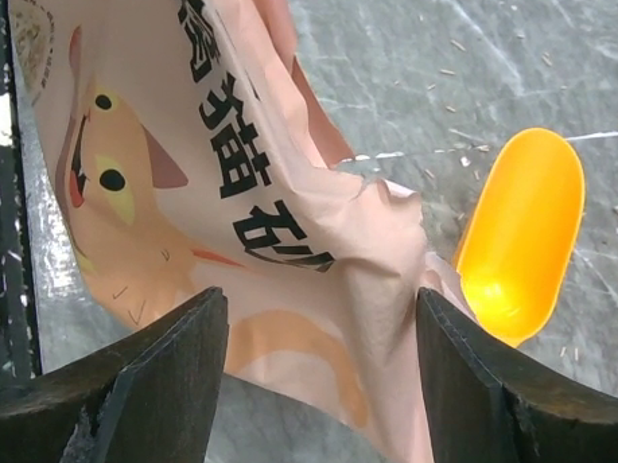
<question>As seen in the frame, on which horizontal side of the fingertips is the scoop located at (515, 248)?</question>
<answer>Right</answer>
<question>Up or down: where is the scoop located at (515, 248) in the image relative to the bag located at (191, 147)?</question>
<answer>Down</answer>
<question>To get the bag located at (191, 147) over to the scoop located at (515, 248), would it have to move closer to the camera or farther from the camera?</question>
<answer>Farther</answer>
